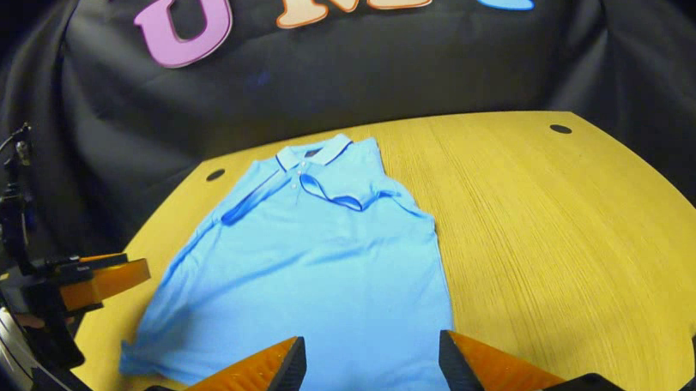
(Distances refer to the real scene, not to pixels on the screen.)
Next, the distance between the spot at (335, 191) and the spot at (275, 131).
0.37 meters

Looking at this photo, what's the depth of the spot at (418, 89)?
0.60 meters

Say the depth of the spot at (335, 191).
0.42 meters

